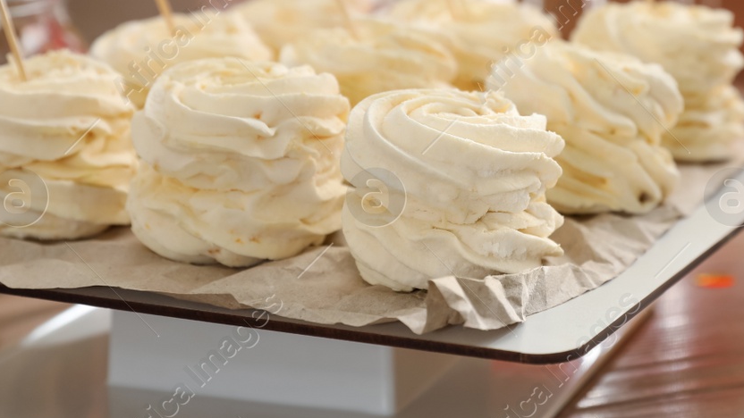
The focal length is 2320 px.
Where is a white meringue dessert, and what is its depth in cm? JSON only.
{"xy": [237, 162], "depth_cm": 66.9}
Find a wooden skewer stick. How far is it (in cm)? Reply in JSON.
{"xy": [8, 26], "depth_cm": 70.2}
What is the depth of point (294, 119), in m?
0.671
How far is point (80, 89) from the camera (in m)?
0.704
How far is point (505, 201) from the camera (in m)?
0.650
